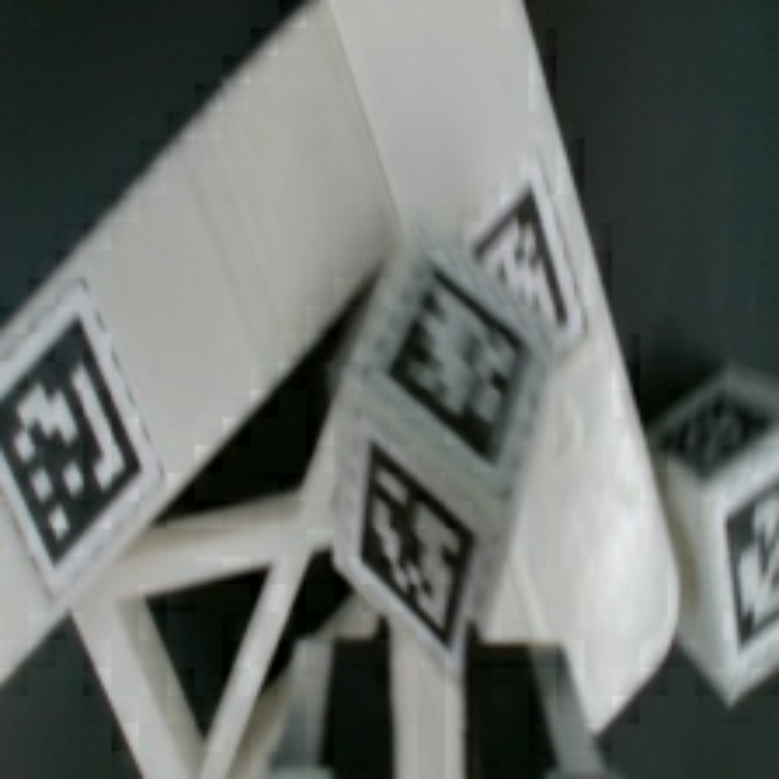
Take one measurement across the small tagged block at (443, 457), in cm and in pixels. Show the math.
Actual size ≈ 3.3 cm
Edges: (333, 428), (518, 478)
Size in the image = √((518 − 333)² + (478 − 428)²) = 192 px
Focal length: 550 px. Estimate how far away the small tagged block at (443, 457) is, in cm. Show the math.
Distance from the camera = focal length × actual size / size in the image = 550 × 3.3 / 192 = 9.5 cm
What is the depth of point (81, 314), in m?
0.10
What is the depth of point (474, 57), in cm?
11.6
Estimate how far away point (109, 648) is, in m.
0.12
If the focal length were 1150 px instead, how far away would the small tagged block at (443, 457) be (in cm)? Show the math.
Distance from the camera = focal length × actual size / size in the image = 1150 × 3.3 / 192 = 19.8 cm
